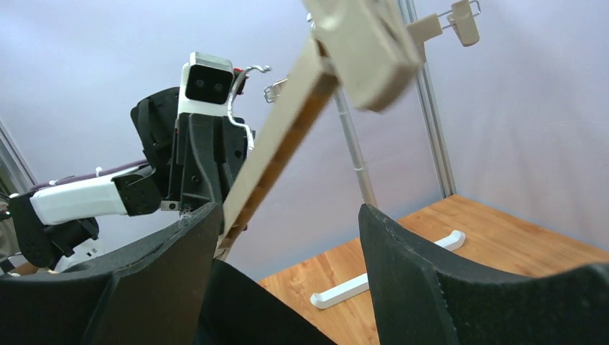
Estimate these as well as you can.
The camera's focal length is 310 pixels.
> Looking at this photo, is the bar at (287, 129) or the point at (551, 316) farther from where the picture was taken?
In terms of distance to the camera, between the bar at (287, 129) and the point at (551, 316) the larger belongs to the bar at (287, 129).
> The point at (57, 54) is how far from the camera?
Looking through the camera, the point at (57, 54) is about 684 millimeters away.
> How far does the point at (524, 26) lie from the point of view of this shot?
The z-distance from the camera to the point at (524, 26) is 540 millimeters.
> Quick one: depth of the point at (485, 117)?
Looking through the camera, the point at (485, 117) is about 704 millimeters away.
> I want to know how far the point at (531, 241) is from the camera.
The depth at the point at (531, 241) is 629 millimeters.
> The bar at (287, 129) and the point at (485, 117): distance?
A straight line from the bar at (287, 129) to the point at (485, 117) would be 721 millimeters long.
> Is the separation between the point at (95, 122) and the camera under 2000 millimeters? (yes/no)
Yes
